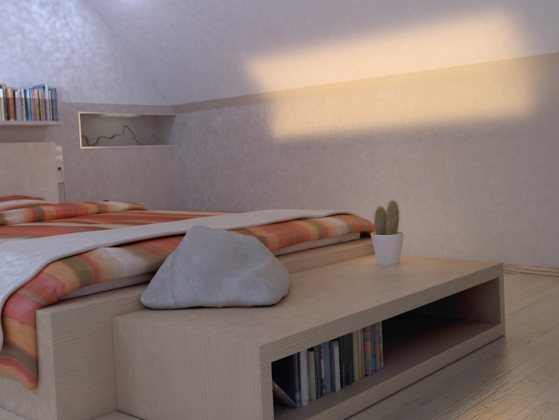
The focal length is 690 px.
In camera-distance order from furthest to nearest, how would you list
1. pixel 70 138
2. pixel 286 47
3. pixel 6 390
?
pixel 70 138
pixel 286 47
pixel 6 390

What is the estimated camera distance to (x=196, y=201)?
6.21 metres

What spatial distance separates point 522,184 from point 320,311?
2536 mm

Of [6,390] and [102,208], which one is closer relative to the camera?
[6,390]

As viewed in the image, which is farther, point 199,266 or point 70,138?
point 70,138

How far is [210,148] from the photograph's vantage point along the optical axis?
603 centimetres

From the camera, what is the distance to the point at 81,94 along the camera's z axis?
218 inches

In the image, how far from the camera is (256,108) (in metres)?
5.62

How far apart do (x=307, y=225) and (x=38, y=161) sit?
283 centimetres

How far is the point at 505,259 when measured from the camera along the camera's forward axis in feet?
14.2

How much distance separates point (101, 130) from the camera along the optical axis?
6036 mm

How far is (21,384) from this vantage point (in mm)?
2185

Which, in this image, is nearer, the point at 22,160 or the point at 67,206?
the point at 67,206

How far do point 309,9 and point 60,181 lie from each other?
237 centimetres

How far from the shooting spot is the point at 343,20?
4.50m

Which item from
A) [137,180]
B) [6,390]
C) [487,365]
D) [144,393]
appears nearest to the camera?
[144,393]

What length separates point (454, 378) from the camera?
239cm

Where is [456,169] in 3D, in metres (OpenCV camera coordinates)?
(1.16, -0.26, 4.50)

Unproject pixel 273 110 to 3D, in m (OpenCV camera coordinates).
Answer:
(-0.05, -0.79, 5.50)

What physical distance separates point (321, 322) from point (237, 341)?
28 centimetres

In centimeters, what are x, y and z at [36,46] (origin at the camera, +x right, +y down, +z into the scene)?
(-187, -126, 524)

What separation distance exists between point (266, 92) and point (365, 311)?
140 inches

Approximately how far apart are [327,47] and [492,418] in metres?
3.25
